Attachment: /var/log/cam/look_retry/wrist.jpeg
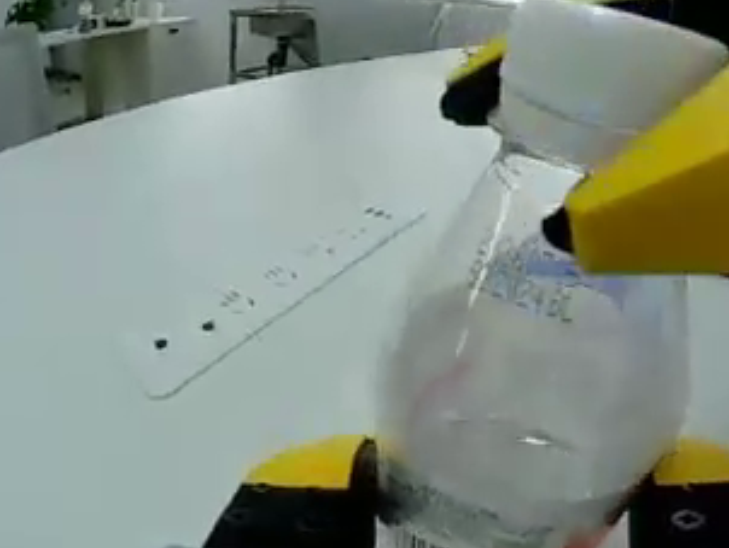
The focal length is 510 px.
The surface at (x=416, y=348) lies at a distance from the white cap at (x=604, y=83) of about 2.1 inches.
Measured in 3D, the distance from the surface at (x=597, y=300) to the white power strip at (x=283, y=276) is 12.2 inches.
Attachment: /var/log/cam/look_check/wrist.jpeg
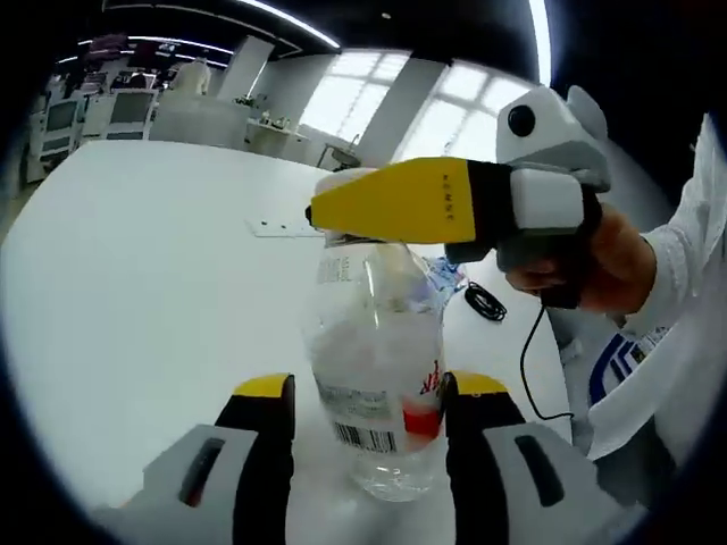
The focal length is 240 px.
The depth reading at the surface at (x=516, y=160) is 4.7 inches.
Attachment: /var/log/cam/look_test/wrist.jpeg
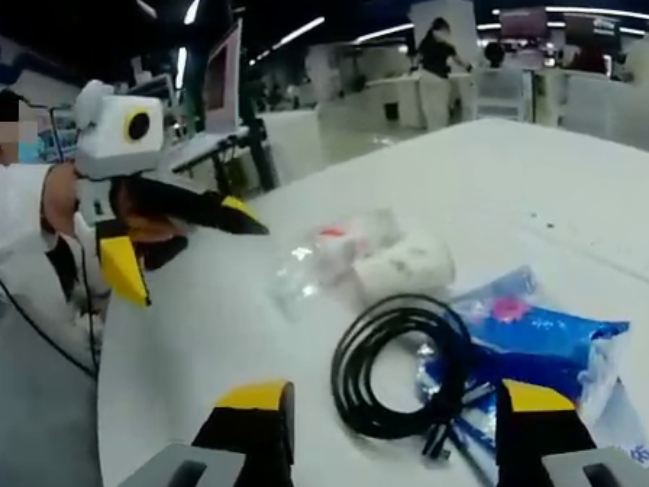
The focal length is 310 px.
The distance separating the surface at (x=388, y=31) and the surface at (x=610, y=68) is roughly 149.8 inches.
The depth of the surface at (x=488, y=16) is 134.6 inches.
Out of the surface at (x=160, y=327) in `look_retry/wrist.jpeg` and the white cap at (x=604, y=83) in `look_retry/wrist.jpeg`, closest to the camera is the white cap at (x=604, y=83) in `look_retry/wrist.jpeg`.
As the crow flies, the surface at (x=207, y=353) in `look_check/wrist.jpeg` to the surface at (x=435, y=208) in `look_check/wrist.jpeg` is 7.0 inches.
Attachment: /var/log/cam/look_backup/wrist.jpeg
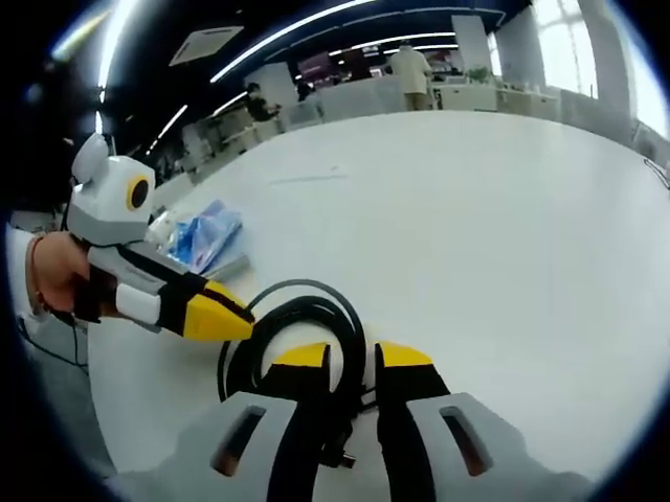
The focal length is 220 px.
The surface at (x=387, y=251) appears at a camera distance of 7.5 inches.
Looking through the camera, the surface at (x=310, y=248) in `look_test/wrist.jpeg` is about 13.0 inches away.
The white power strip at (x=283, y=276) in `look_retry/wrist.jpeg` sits 14.3 inches from the camera.
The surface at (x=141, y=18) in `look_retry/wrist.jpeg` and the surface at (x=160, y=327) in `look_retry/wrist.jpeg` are 132.9 inches apart.
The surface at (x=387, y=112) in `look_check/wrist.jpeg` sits 108.5 inches from the camera.
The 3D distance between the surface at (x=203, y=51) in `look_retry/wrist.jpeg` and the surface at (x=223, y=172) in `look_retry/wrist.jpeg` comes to 123.2 inches.
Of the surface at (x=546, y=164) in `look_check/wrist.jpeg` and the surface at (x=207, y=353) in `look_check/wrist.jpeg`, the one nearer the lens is the surface at (x=546, y=164) in `look_check/wrist.jpeg`.
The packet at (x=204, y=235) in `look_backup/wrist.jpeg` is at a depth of 8.8 inches.
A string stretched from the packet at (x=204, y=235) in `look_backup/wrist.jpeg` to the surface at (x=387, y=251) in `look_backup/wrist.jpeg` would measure 8.2 inches.
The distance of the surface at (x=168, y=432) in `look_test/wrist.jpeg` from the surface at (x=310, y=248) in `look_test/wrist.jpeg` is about 9.5 inches.
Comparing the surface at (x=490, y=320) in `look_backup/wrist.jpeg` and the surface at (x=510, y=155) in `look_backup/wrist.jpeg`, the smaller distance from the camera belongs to the surface at (x=490, y=320) in `look_backup/wrist.jpeg`.
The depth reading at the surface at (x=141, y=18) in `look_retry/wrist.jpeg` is 113.2 inches.
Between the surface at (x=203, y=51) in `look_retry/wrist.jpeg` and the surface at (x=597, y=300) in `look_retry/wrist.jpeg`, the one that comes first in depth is the surface at (x=597, y=300) in `look_retry/wrist.jpeg`.
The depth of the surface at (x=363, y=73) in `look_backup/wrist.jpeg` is 97.2 inches.
